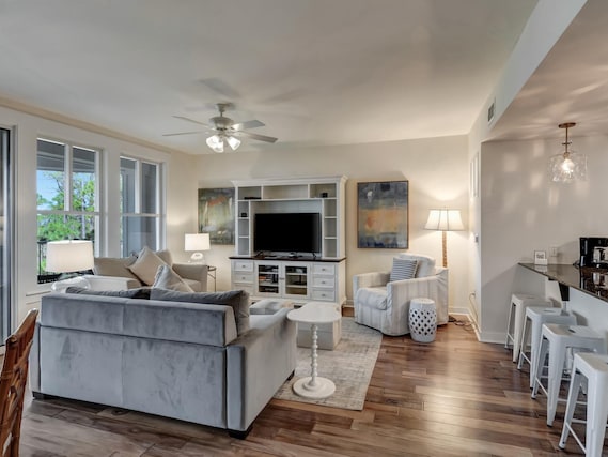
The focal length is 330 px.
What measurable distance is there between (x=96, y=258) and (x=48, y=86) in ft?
6.19

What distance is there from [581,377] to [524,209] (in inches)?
77.7

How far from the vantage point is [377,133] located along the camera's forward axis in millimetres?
4658

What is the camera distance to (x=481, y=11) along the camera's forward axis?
1.98m

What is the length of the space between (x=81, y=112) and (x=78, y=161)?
669 mm

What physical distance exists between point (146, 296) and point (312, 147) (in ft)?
12.5

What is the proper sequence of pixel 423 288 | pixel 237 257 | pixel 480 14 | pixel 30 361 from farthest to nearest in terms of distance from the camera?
pixel 237 257
pixel 423 288
pixel 30 361
pixel 480 14

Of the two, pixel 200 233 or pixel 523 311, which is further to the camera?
pixel 200 233

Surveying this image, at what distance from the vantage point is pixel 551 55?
1683 mm

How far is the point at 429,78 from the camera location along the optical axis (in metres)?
2.91

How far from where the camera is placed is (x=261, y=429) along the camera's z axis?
7.11ft

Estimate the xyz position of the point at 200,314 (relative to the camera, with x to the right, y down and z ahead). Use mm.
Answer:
(-634, 527, 2077)

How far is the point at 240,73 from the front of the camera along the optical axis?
113 inches

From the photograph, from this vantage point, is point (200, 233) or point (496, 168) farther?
point (200, 233)

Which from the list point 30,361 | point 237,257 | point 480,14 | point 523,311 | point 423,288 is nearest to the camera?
point 480,14

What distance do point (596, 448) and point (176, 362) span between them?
2.32 metres

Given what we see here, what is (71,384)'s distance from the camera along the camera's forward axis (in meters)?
2.42

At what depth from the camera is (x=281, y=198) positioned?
5.56 metres

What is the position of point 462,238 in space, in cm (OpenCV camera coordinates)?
(230, 14, 473)

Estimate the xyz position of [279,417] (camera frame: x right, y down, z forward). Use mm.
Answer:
(-164, 1297, 2291)

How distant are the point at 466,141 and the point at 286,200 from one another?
2.82 meters

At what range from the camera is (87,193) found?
4.44 meters

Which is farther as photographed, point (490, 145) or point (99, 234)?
point (99, 234)
